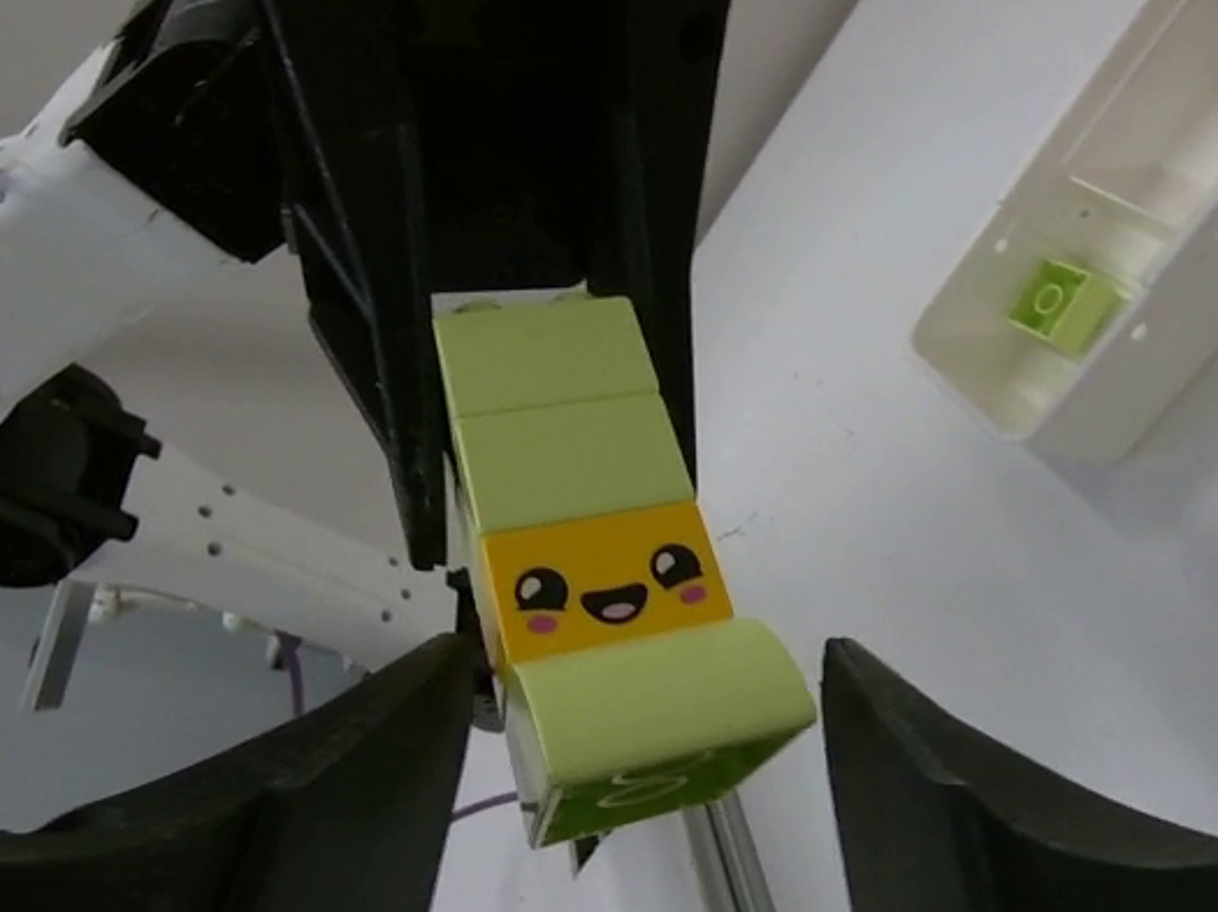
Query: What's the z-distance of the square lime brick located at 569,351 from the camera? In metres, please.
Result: around 0.139 metres
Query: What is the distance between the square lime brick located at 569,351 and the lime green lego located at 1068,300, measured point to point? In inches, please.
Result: around 12.5 inches
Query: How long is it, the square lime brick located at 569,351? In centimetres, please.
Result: around 3.1 centimetres
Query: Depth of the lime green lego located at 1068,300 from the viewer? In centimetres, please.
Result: around 38.9 centimetres
